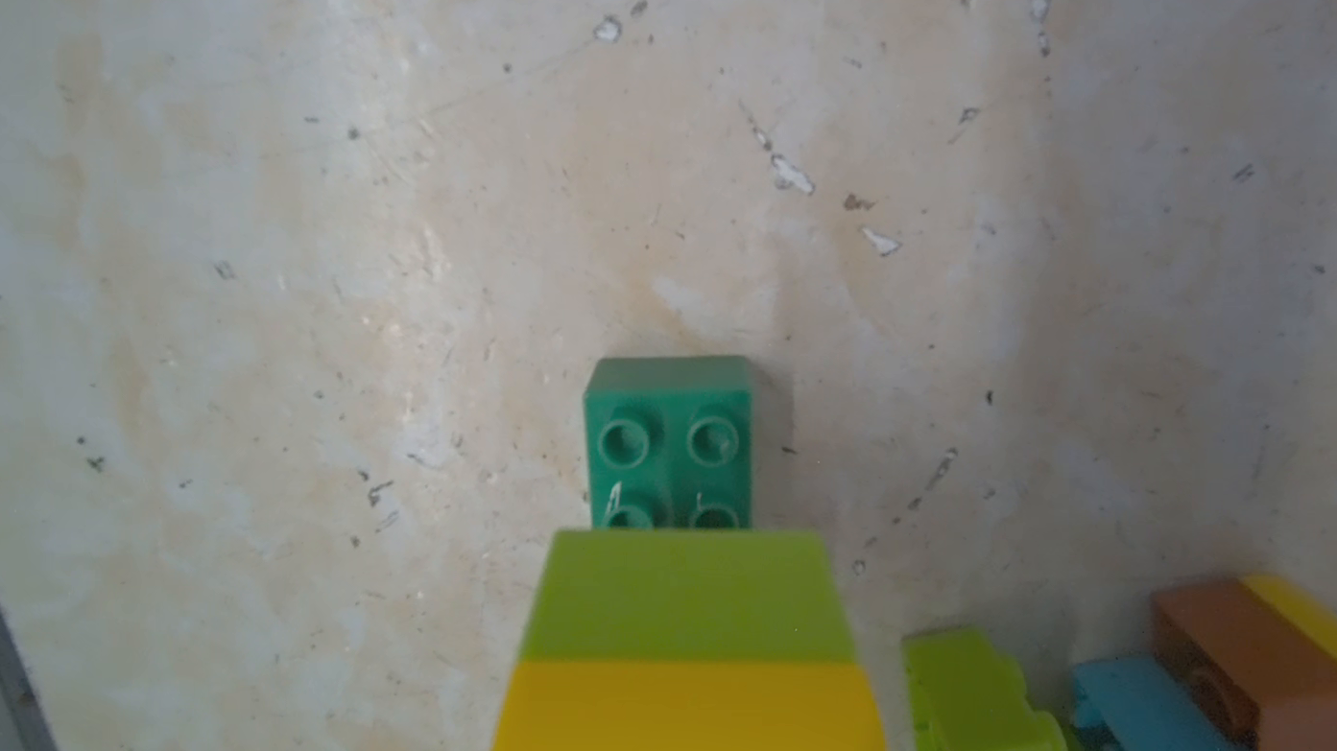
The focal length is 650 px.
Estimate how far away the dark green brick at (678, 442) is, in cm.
12.1
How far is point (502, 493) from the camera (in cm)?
14.5
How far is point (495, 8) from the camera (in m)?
0.120
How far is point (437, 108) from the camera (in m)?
0.125
